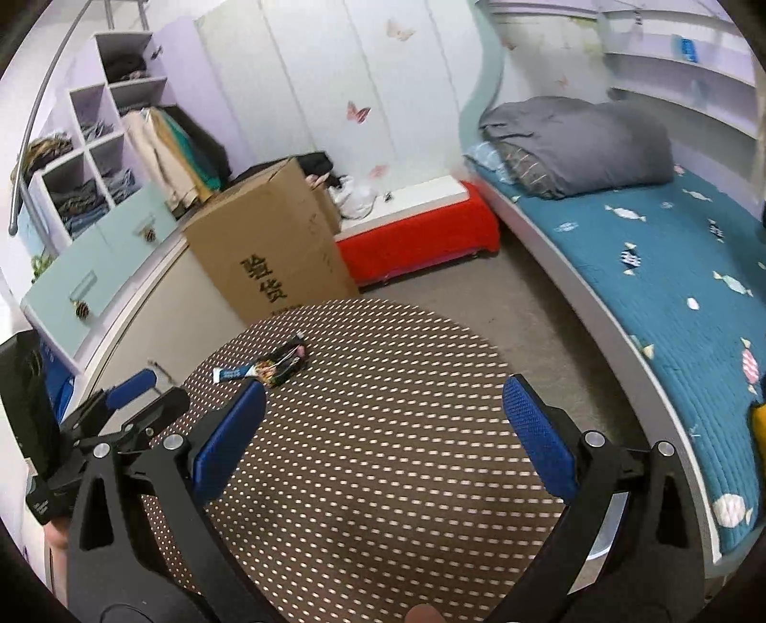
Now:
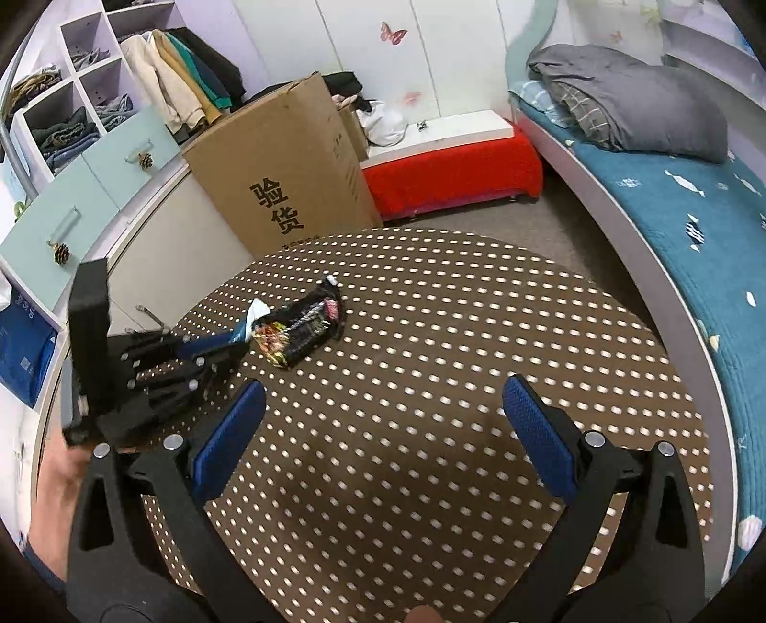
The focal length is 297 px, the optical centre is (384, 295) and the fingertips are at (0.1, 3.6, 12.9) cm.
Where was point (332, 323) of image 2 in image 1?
[300, 358]
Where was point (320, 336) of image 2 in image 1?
[293, 366]
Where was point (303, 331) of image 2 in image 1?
[284, 364]
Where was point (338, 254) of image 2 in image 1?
[318, 319]
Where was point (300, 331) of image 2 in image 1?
[282, 365]
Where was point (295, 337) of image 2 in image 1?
[280, 368]
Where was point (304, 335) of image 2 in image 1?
[285, 366]
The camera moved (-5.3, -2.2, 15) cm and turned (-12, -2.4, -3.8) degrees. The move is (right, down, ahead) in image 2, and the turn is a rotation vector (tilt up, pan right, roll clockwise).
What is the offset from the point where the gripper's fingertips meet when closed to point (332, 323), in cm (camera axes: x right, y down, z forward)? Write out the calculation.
Same point in image 1: (300, 358)
Lens distortion: too large to triangulate
Depth by eye ≈ 21.4 cm
Right of the camera = (x − centre x) × depth / focal length = (332 − 384) × 21.4 / 297 = -3.7 cm
Down from the camera = (y − centre y) × depth / focal length = (323 − 295) × 21.4 / 297 = 2.0 cm
Offset = (right, down, depth) − fingertips = (-3.7, 2.0, 21.4) − (0.1, 3.6, 12.9) = (-3.8, -1.6, 8.5) cm
Between the fingers? no
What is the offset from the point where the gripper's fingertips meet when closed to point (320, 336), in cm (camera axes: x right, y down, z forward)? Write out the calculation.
Same point in image 1: (293, 366)
Lens distortion: too large to triangulate
Depth by eye ≈ 21.2 cm
Right of the camera = (x − centre x) × depth / focal length = (320 − 384) × 21.2 / 297 = -4.6 cm
Down from the camera = (y − centre y) × depth / focal length = (336 − 295) × 21.2 / 297 = 2.9 cm
Offset = (right, down, depth) − fingertips = (-4.6, 2.9, 21.2) − (0.1, 3.6, 12.9) = (-4.7, -0.7, 8.3) cm
Between the fingers? no
